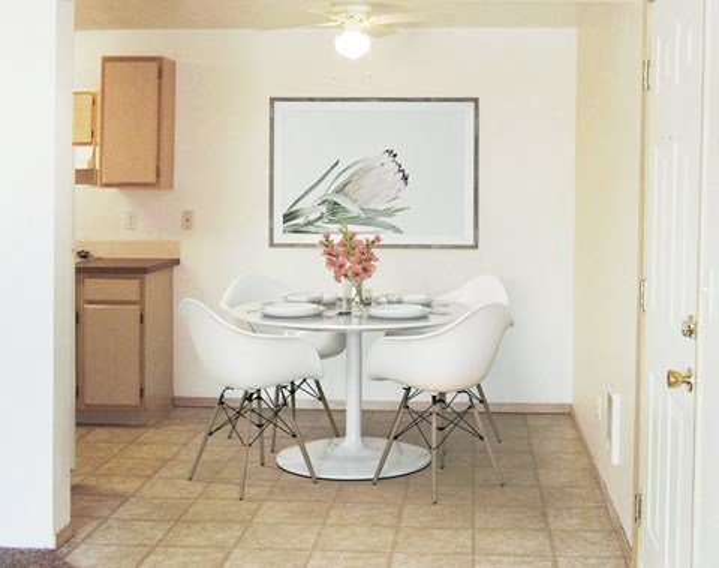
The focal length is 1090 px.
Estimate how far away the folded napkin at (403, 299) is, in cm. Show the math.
Endpoints: (375, 298), (432, 300)
Physical span ≈ 27.2 cm
Span in the image = sqrt((432 - 375)^2 + (300 - 298)^2) = 57 px
Depth = focal length * physical span / span in the image = 1090 * 27.2 / 57 = 520.1 cm
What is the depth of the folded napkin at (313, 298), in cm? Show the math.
Endpoints: (284, 296), (337, 300)
Physical span ≈ 25.0 cm
Span in the image = sqrt((337 - 284)^2 + (300 - 296)^2) = 53 px
Depth = focal length * physical span / span in the image = 1090 * 25.0 / 53 = 514.2 cm
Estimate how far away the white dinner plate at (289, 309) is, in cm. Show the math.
Endpoints: (261, 310), (324, 310)
Physical span ≈ 27.4 cm
Span in the image = 324 - 261 = 63 px
Depth = focal length * physical span / span in the image = 1090 * 27.4 / 63 = 474.1 cm
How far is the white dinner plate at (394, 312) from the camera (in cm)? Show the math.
Endpoints: (367, 311), (428, 311)
Physical span ≈ 26.3 cm
Span in the image = 428 - 367 = 61 px
Depth = focal length * physical span / span in the image = 1090 * 26.3 / 61 = 470.0 cm
